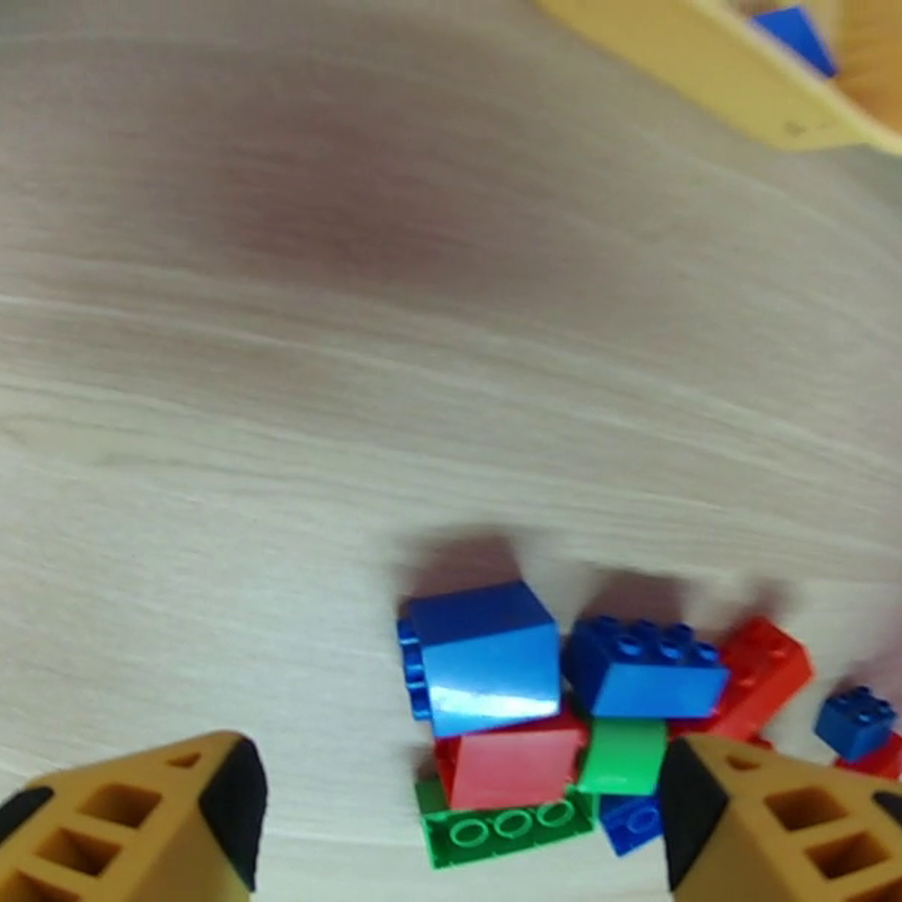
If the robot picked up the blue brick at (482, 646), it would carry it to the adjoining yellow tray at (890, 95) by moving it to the right in the frame.
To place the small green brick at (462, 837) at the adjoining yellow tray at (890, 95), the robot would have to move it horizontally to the right in the image.
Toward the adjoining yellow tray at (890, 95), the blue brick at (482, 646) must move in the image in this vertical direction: up.
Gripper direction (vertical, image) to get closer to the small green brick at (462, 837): down.
